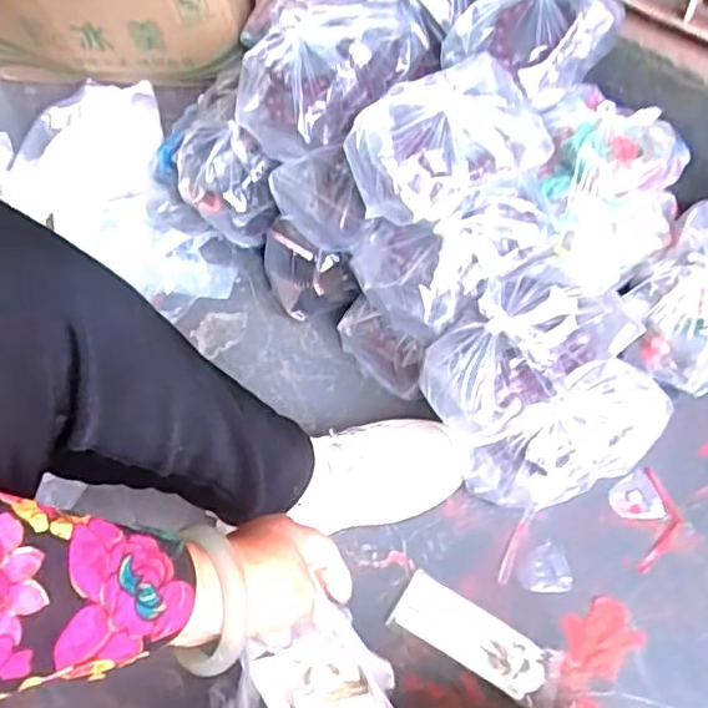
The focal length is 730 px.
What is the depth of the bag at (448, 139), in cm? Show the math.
Endpoints: (357, 188), (532, 106)
Real size ≈ 16.4 cm
Apparent size = √((532 − 357)² + (188 − 106)²) = 193 px
Distance = focal length × real size / apparent size = 730 × 16.4 / 193 = 62.0 cm
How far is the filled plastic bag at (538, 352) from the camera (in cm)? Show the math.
Endpoints: (429, 405), (613, 290)
Real size ≈ 18.3 cm
Apparent size = √((613 − 429)² + (405 − 290)²) = 217 px
Distance = focal length × real size / apparent size = 730 × 18.3 / 217 = 61.6 cm
